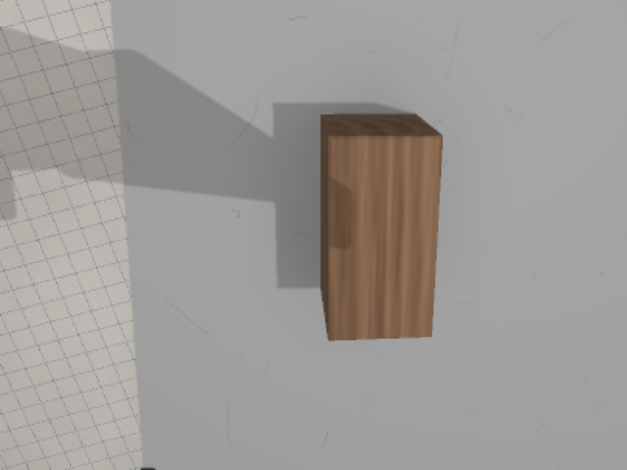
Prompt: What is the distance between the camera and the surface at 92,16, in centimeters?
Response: 24.3cm.

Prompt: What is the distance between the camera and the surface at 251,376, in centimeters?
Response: 29.2cm.

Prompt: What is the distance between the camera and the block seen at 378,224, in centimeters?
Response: 22.3cm.

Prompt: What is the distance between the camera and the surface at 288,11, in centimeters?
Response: 24.4cm.

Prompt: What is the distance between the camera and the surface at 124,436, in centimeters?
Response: 30.0cm.

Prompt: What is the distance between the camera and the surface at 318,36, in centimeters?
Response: 24.8cm.

